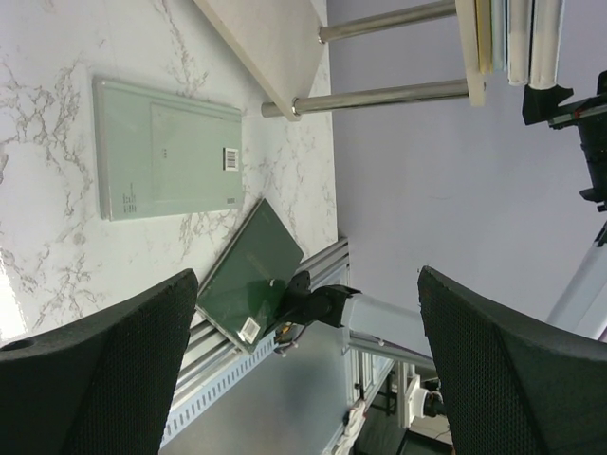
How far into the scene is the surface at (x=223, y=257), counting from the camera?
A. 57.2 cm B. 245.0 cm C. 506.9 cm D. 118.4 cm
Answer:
A.
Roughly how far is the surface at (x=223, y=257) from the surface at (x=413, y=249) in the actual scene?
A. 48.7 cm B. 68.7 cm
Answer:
A.
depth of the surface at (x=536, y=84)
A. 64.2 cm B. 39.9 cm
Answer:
B.
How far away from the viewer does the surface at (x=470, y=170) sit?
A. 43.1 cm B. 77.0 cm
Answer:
B.
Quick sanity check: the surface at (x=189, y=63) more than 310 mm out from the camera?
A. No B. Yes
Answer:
B.
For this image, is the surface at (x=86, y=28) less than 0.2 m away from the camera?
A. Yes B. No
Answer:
B.
